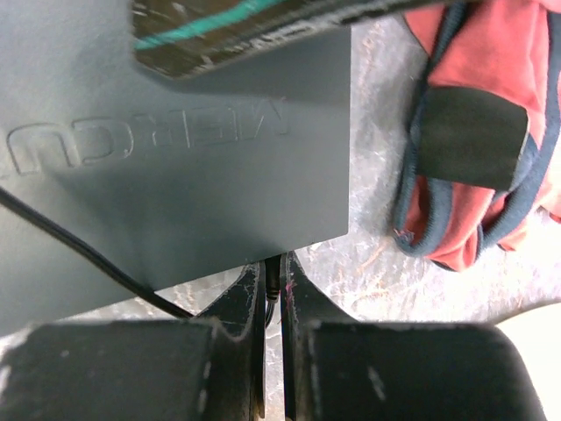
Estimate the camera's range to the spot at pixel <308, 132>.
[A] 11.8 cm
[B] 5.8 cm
[A]

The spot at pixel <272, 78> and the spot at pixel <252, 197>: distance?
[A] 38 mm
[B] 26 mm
[A]

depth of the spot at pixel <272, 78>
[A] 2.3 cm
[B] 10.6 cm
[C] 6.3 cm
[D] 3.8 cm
[B]

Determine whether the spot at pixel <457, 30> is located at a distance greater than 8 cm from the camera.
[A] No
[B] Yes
[B]

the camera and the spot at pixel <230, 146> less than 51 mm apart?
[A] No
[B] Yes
[A]

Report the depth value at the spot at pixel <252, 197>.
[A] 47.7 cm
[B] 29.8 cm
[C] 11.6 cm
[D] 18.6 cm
[C]

